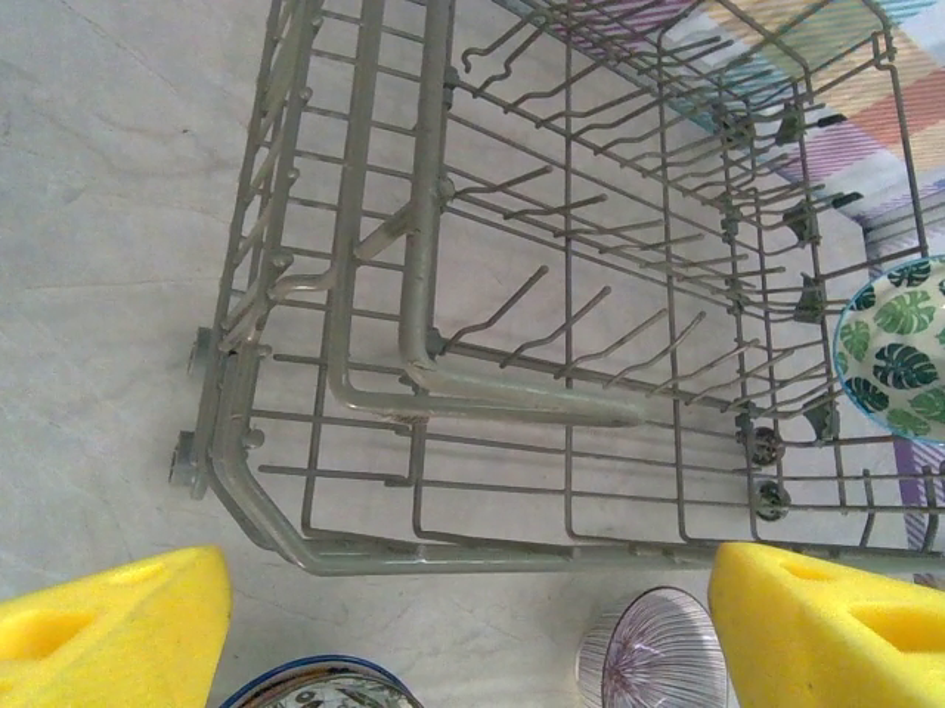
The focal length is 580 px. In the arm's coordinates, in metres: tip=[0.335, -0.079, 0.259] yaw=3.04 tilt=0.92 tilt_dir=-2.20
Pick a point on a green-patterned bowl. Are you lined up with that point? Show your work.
Green-patterned bowl: pixel (891, 328)
Spot straight below the gripper: (298, 560)
Error right in the picture ≈ 0.375 m
Error up in the picture ≈ 0.133 m
Picture right, in the arm's axes = (cos(yaw), sin(yaw)) = (cos(3.04), sin(3.04)) = (-0.995, 0.101)
Picture up, in the arm's axes = (-sin(yaw), cos(yaw)) = (-0.101, -0.995)
Move = error right × picture right + error up × picture up = 0.375 × (-0.995, 0.101) + 0.133 × (-0.101, -0.995) = (-0.387, -0.094) m
Target = tip + move = (0.335, -0.079) + (-0.387, -0.094) = (-0.052, -0.173) m
Length of the move = √((-0.387)² + (-0.094)²) = 0.398 m
Lined up (within 0.02 m)? 0.398 ≥ 0.02, so no
